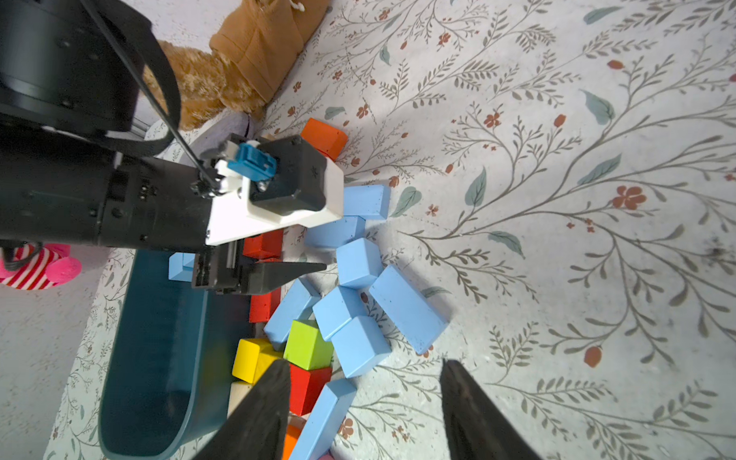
Could you estimate how far the teal tray near (x=160, y=341) is from the camera, in centimetres? A rough figure will do. Number only.
34
what depth is the point at (x=608, y=122) at
Use centimetres. A rough figure will do. Number only.
19
Compared with the point at (x=401, y=232), is the point at (x=238, y=22) farther from the camera? Yes or no?
yes
In this picture, how far from the camera is the point at (x=55, y=339), in centimetres? A rough figure will do. Number only.
53
the point at (x=77, y=415) further than 34 centimeters from cam
Yes or no?
yes
What's the camera depth reading for the point at (x=375, y=351), in centimetres? A rough figure will do. Number only.
20
